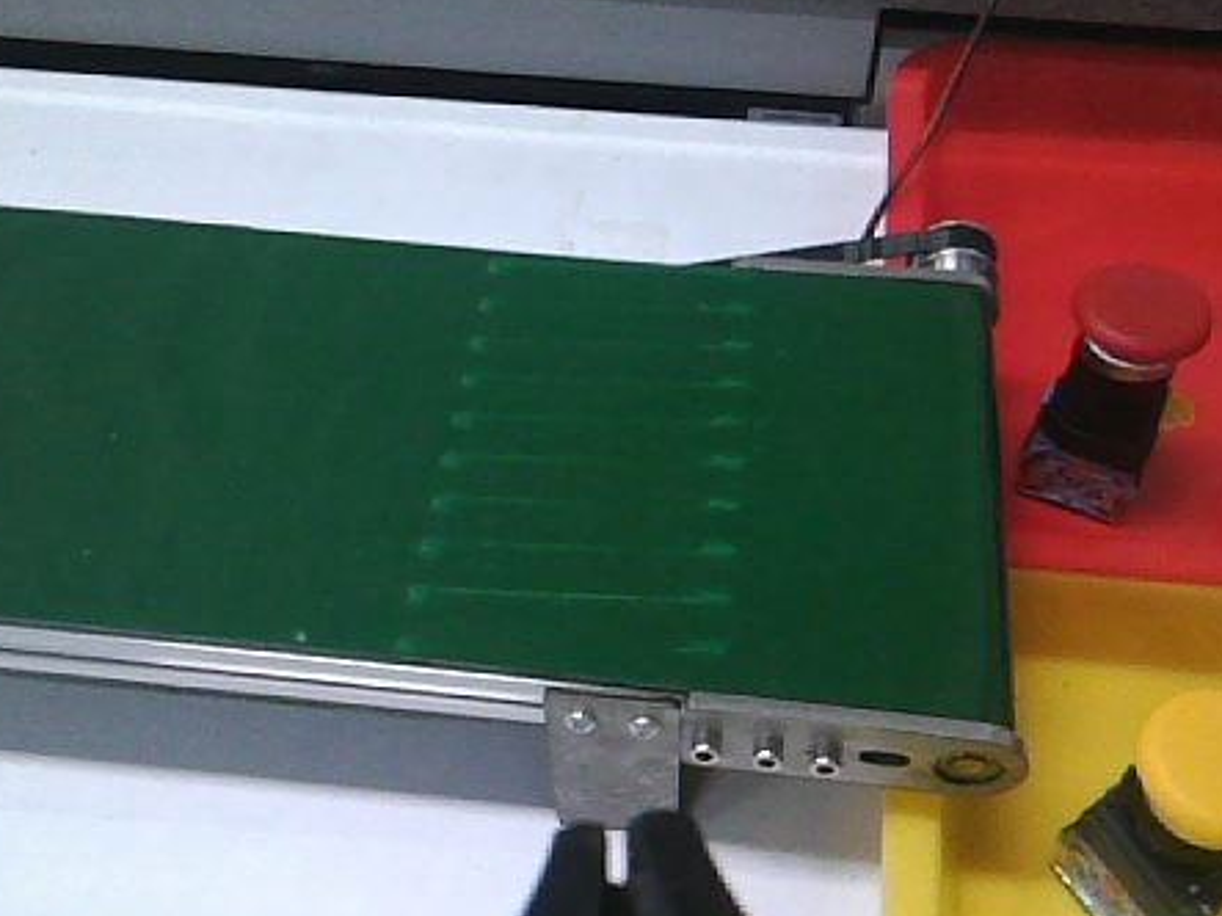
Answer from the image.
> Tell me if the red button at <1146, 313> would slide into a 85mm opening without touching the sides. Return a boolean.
true
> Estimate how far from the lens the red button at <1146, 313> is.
about 377mm
